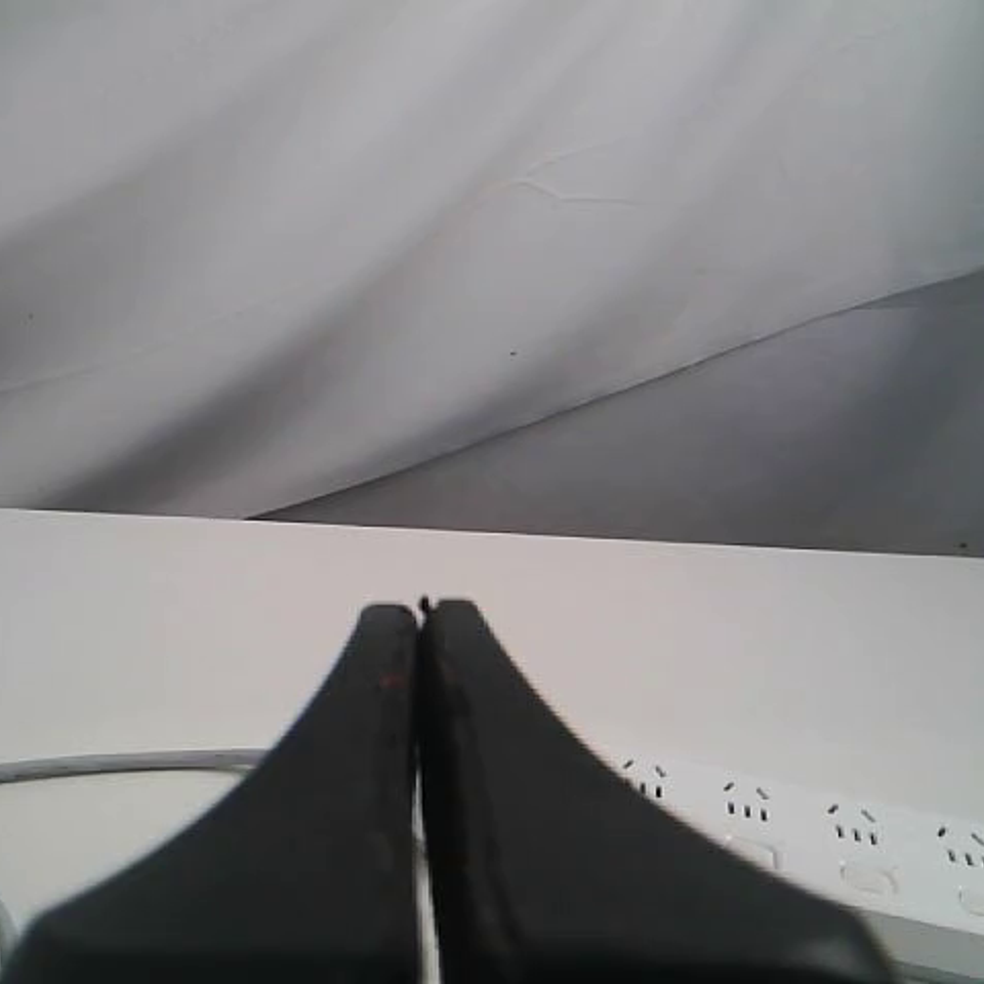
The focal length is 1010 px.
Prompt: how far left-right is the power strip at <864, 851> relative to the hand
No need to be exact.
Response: 17 cm to the right to line up with the power strip at <864, 851>.

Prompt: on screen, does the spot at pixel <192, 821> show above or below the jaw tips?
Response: The spot at pixel <192, 821> appears below the jaw tips in the photo.

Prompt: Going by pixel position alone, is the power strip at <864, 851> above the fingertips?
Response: No.

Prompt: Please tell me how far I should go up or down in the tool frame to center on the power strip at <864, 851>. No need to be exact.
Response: The up/down offset of the power strip at <864, 851> from the tool axis, in the gripper's own frame, is 21 cm down.

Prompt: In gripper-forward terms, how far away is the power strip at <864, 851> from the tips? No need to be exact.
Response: 21 cm or so.

